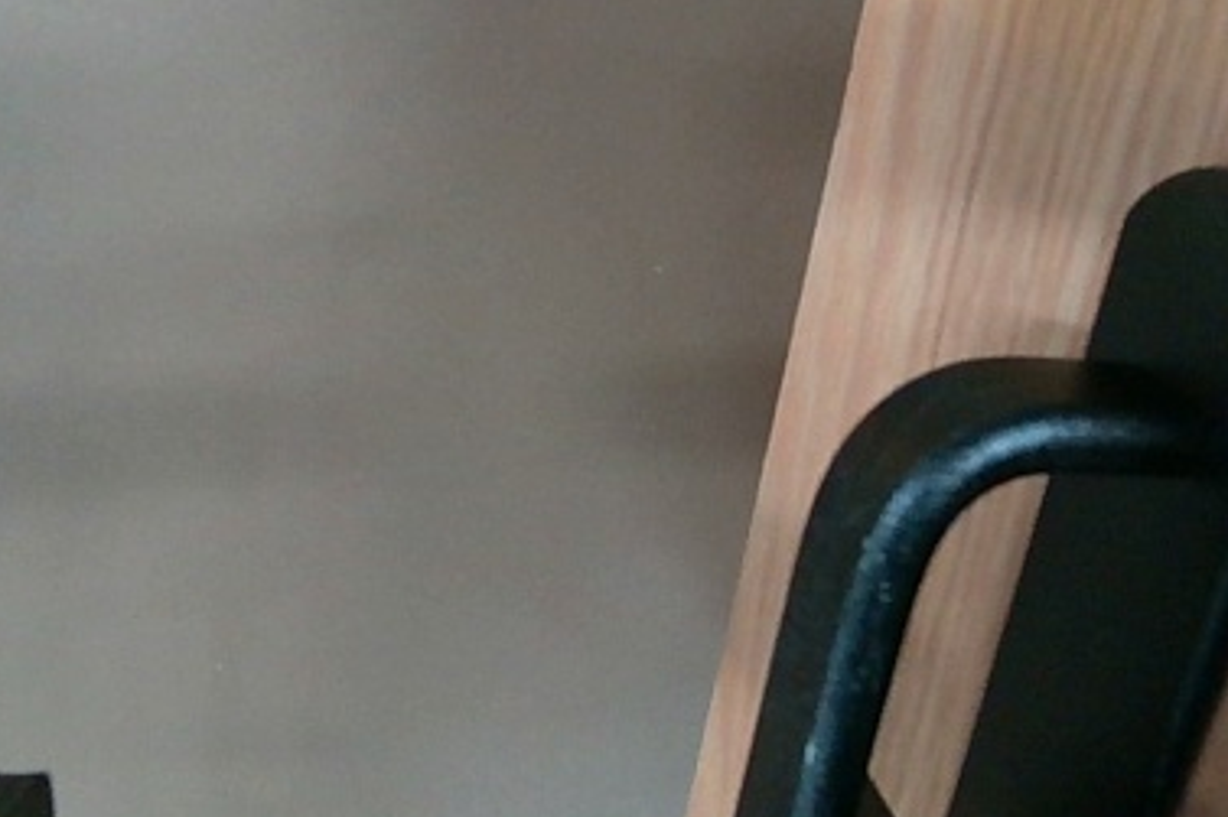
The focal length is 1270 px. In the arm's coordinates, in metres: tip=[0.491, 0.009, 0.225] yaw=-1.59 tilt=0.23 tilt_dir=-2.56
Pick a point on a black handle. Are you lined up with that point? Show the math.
Black handle: pixel (1122, 600)
Spot straight below the gripper: (362, 240)
Gap right in the picture ≈ 0.075 m
Gap up in the picture ≈ 0.029 m (measured parallel to the ground, though from here the point appears below the landing spot)
Picture right, in the arm's axes = (cos(yaw), sin(yaw)) = (cos(-1.59), sin(-1.59)) = (-0.019, -1.000)
Picture up, in the arm's axes = (-sin(yaw), cos(yaw)) = (1.000, -0.019)
Move = gap right × picture right + gap up × picture up = 0.075 × (-0.019, -1.000) + 0.029 × (1.000, -0.019) = (0.028, -0.076) m
New position = tip + move = (0.491, 0.009) + (0.028, -0.076) = (0.519, -0.067) m
Length of the move = √(0.028² + (-0.076)²) = 0.081 m
Lined up (within 0.02 m)? 0.081 ≥ 0.02, so no
